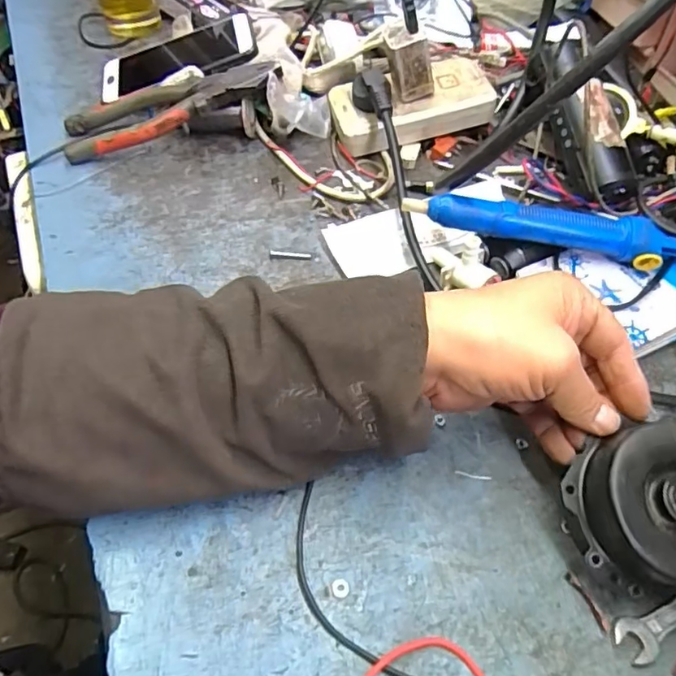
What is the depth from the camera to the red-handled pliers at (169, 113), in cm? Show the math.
Edge pixels: (68, 162), (272, 60)
Physical size parallel to the image plane ≈ 20.0 cm
Apparent size = sqrt((272 - 68)^2 + (162 - 60)^2) = 228 px
Focal length ≈ 570 px
Distance from the camera = focal length * physical size / apparent size = 570 * 20.0 / 228 = 50.0 cm
